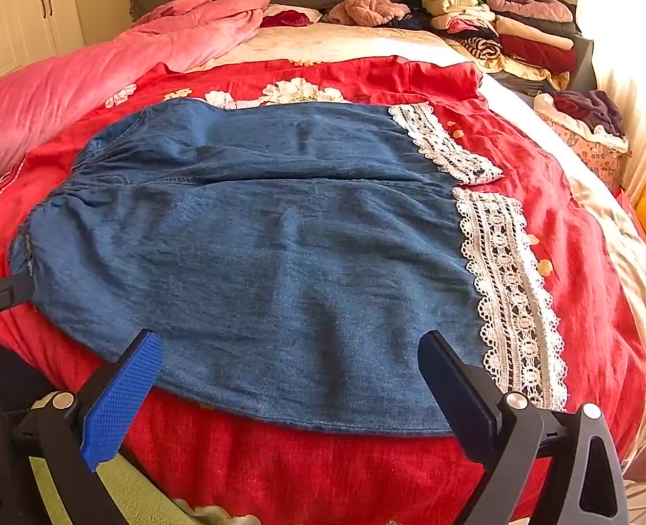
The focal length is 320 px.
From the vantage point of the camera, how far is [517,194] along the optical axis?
27.7 centimetres

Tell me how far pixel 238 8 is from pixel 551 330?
172.3 cm

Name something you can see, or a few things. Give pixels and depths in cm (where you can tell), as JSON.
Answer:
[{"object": "pink quilt", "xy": [38, 115], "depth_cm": 38.4}, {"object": "white lace cuffs", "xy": [509, 289]}]

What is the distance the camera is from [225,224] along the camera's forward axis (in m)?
0.242

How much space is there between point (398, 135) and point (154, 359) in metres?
0.356

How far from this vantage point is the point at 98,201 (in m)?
0.257

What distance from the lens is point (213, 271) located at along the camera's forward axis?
0.212 m

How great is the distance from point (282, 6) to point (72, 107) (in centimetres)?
153.2

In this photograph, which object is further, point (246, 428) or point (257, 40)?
point (257, 40)

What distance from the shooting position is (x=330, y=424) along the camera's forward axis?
0.154 m

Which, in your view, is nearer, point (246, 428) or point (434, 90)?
point (246, 428)

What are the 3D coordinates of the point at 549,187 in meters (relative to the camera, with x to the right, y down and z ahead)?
(0.271, -0.082, 0.292)

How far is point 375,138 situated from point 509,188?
0.169 metres

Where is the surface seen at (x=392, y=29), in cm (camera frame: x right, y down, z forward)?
(38.8, -115.9, 124.4)

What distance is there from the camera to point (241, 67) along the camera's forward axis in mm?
539

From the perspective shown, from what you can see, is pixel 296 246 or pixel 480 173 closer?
pixel 296 246

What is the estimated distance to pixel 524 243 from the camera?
230 mm

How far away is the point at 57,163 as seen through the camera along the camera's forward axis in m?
0.351
